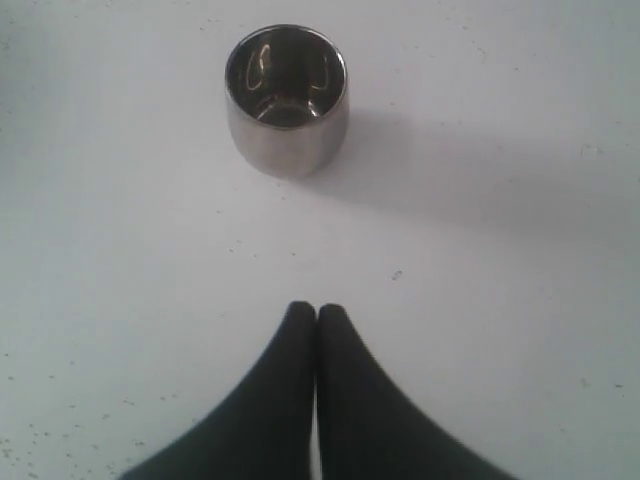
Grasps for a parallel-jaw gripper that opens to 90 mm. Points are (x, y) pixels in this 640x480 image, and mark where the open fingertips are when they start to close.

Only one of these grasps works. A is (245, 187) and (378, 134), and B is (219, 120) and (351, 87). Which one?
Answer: B

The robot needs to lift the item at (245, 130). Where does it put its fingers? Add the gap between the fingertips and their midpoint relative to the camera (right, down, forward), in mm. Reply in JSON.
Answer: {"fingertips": [[214, 107], [360, 99]], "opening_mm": 90, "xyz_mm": [-19, -71, 305]}

